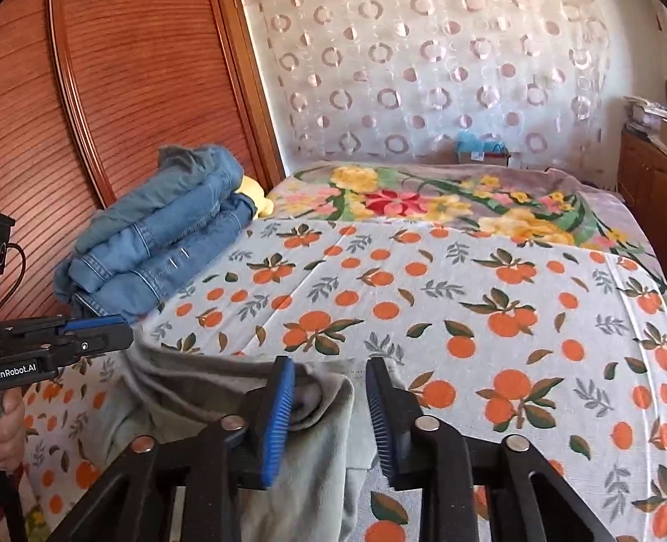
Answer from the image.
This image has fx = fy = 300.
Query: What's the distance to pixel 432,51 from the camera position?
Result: Around 1323 millimetres.
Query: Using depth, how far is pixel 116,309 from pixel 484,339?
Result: Around 350 millimetres.
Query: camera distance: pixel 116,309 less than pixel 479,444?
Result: no
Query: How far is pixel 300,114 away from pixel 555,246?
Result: Somewhere around 1736 millimetres.
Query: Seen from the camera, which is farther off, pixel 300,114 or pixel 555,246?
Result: Pixel 300,114 is further away.
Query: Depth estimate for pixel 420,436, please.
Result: About 71 millimetres from the camera.
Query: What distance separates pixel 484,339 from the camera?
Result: Approximately 201 millimetres.
